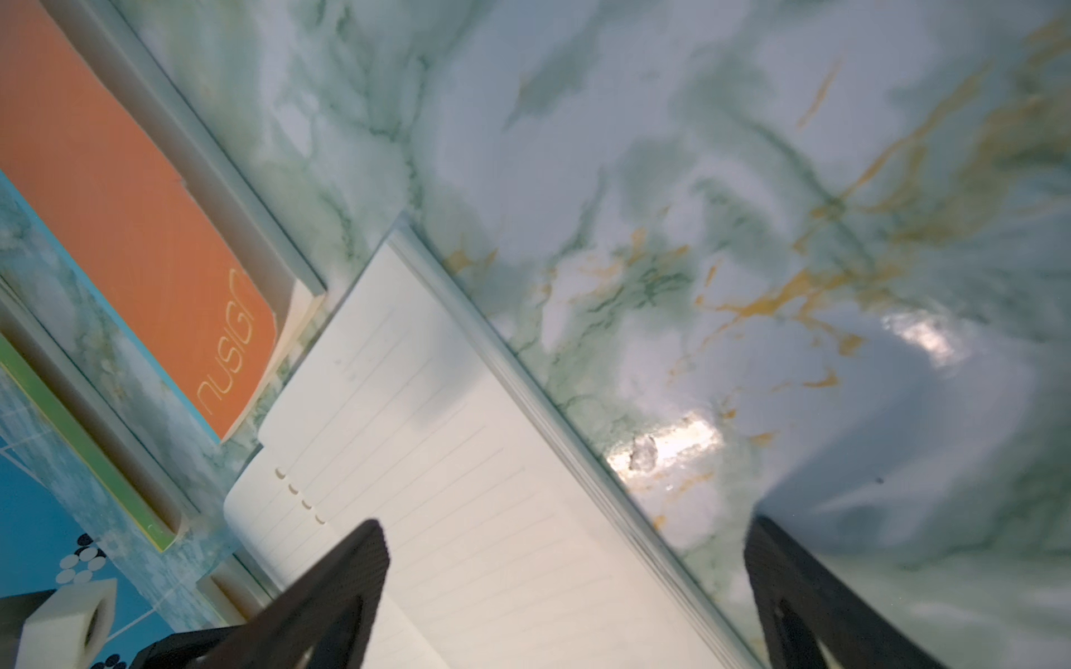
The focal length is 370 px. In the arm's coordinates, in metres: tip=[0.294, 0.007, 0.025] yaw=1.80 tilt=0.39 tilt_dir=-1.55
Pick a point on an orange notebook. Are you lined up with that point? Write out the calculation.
Orange notebook: at (139, 235)
Where the gripper would land: (577, 486)
Error right in the picture ≈ -0.188 m
Error up in the picture ≈ 0.057 m
Picture right, in the arm's axes = (cos(yaw), sin(yaw)) = (cos(1.80), sin(1.80)) = (-0.227, 0.974)
Picture up, in the arm's axes = (-sin(yaw), cos(yaw)) = (-0.974, -0.227)
Move = error right × picture right + error up × picture up = -0.188 × (-0.227, 0.974) + 0.057 × (-0.974, -0.227) = (-0.013, -0.196) m
Goal = tip + move = (0.294, 0.007) + (-0.013, -0.196) = (0.281, -0.189) m
Length of the move = √((-0.013)² + (-0.196)²) = 0.196 m
Lined up (within 0.02 m)? 0.196 ≥ 0.02, so no
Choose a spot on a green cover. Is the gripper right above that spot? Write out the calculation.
Green cover: at (135, 507)
Where the gripper would land: (577, 486)
Error right in the picture ≈ -0.357 m
Error up in the picture ≈ -0.149 m
Picture right, in the arm's axes = (cos(yaw), sin(yaw)) = (cos(1.80), sin(1.80)) = (-0.227, 0.974)
Picture up, in the arm's axes = (-sin(yaw), cos(yaw)) = (-0.974, -0.227)
Move = error right × picture right + error up × picture up = -0.357 × (-0.227, 0.974) + (-0.149) × (-0.974, -0.227) = (0.226, -0.314) m
Goal = tip + move = (0.294, 0.007) + (0.226, -0.314) = (0.520, -0.307) m
Length of the move = √(0.226² + (-0.314)²) = 0.387 m
Lined up (within 0.02 m)? 0.387 ≥ 0.02, so no
